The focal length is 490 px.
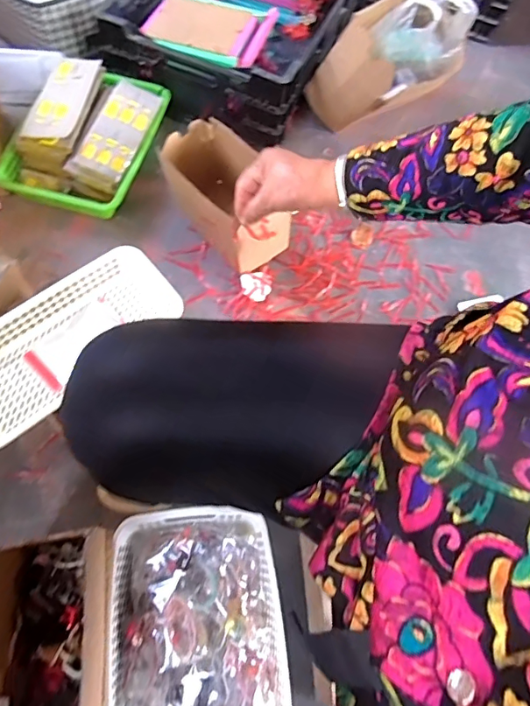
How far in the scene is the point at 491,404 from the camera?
0.719ft

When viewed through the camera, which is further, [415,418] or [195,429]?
[195,429]

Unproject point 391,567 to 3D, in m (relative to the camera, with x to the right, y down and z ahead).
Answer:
(0.058, 0.097, 0.247)

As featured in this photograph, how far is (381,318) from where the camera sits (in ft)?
2.881

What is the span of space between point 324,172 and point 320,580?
0.330m

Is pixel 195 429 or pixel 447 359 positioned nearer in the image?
pixel 447 359

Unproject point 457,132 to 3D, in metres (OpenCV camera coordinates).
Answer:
(0.153, -0.177, 0.376)

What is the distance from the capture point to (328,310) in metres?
0.873

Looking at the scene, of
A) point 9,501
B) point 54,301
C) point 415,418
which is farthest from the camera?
point 9,501

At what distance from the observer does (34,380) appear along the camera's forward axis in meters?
0.577

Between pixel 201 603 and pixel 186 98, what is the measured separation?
89.2cm

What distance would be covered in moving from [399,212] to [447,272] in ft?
1.797

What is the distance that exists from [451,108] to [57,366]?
105.2 cm

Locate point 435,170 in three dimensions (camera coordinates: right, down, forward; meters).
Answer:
(0.138, -0.150, 0.387)

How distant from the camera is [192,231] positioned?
0.890 metres

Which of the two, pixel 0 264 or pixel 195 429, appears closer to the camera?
pixel 195 429

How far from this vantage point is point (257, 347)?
372 millimetres

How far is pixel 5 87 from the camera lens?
92.8 cm

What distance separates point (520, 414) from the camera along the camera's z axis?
214mm

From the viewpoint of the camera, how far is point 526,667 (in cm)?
19.1

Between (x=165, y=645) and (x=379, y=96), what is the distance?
0.954 metres

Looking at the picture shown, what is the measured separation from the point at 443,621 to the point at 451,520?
0.041 m

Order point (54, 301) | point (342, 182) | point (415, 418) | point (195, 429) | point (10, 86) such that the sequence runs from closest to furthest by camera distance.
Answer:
point (415, 418) → point (195, 429) → point (342, 182) → point (54, 301) → point (10, 86)
